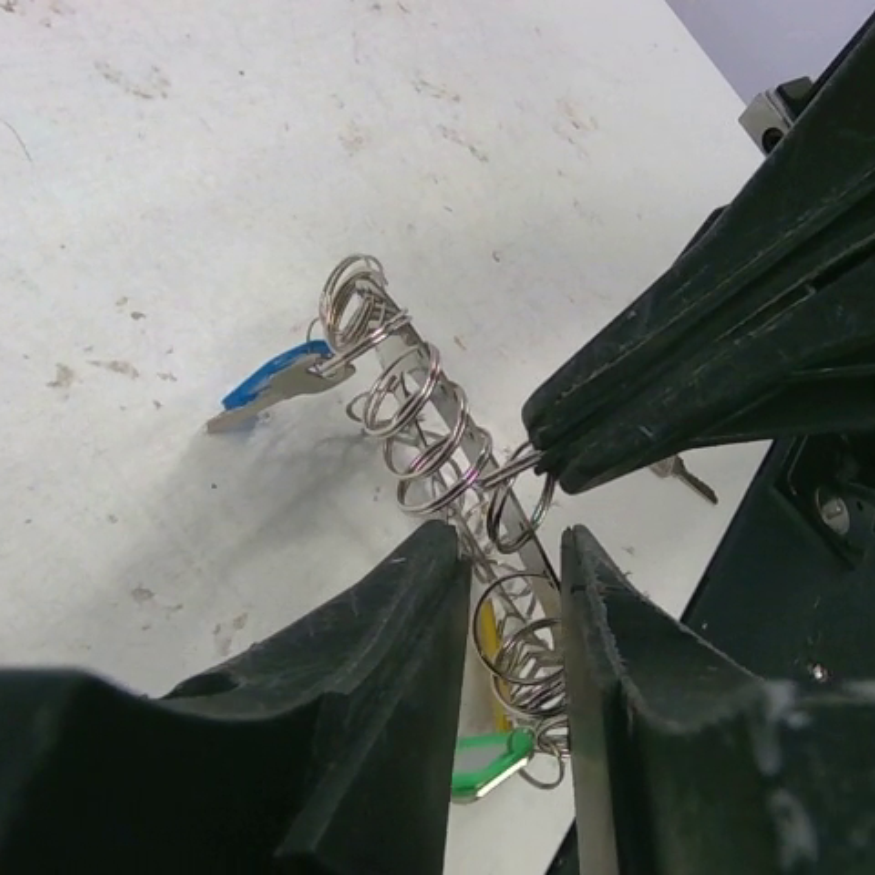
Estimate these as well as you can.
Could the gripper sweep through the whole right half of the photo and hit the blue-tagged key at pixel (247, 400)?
No

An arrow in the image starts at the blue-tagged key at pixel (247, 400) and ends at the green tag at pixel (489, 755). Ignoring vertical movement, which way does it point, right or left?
Right

